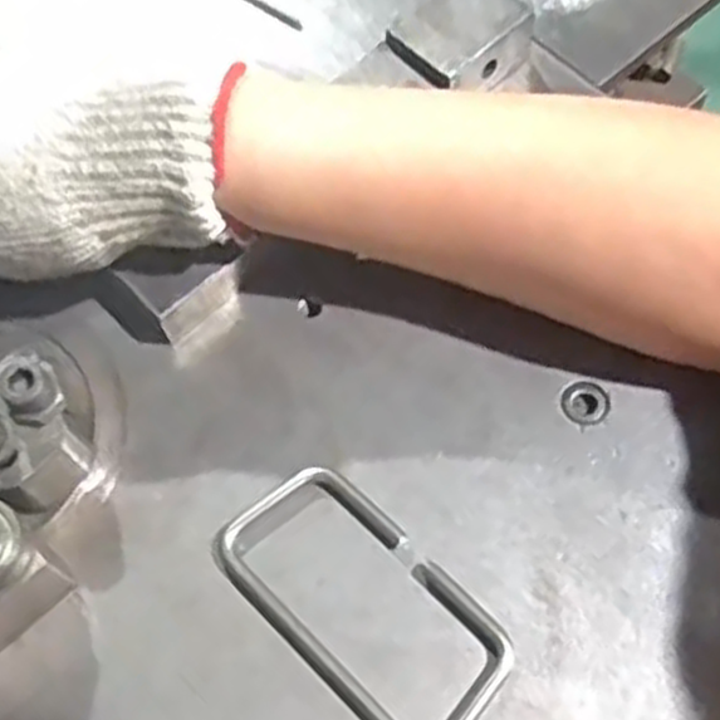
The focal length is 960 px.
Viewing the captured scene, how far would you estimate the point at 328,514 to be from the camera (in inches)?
13.14

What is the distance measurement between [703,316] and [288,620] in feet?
0.56

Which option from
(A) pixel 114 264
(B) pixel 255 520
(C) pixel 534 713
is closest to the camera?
(C) pixel 534 713

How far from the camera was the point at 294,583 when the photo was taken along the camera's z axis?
0.32 metres

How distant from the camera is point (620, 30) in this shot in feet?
1.40

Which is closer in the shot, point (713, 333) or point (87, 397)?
point (713, 333)

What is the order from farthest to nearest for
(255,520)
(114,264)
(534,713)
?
(114,264) → (255,520) → (534,713)

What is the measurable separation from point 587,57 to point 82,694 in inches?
12.83

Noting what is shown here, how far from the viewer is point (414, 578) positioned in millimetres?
321

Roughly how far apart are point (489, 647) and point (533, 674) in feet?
0.05

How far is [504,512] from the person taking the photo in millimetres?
331

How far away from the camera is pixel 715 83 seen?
1562 millimetres

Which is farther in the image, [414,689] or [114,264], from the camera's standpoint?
[114,264]

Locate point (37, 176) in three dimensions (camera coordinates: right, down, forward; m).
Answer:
(-0.106, -0.059, 0.324)

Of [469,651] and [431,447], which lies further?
[431,447]

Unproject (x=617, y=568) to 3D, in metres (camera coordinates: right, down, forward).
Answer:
(0.088, 0.071, 0.319)

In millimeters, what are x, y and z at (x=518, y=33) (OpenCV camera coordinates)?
(67, -136, 412)

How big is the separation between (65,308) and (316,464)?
12.2 centimetres

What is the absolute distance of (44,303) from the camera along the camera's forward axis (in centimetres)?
38.4

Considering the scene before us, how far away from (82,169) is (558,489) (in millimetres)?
194

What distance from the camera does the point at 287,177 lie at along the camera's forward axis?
1.052 ft

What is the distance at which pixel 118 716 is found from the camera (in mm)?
308

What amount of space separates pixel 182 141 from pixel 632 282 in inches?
5.99
